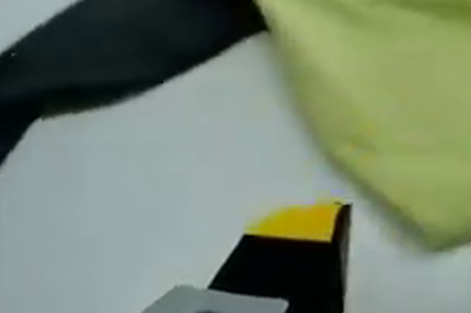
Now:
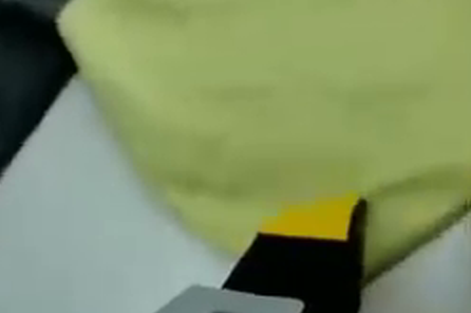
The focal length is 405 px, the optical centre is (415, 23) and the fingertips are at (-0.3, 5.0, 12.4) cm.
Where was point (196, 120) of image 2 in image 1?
[368, 105]
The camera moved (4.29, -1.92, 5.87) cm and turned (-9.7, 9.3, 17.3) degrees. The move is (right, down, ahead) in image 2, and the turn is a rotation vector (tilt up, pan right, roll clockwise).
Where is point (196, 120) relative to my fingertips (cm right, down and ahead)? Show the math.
In image 1: (368, 105)
Lens distortion: too large to triangulate
Estimated depth ~ 13.9 cm
Right of the camera ~ -8.6 cm
Down from the camera ~ 3.8 cm
From the fingertips = (right, down, depth) - fingertips = (-8.6, 3.8, 13.9) - (-0.3, 5.0, 12.4) = (-8.3, -1.2, 1.5) cm
Between the fingers? no
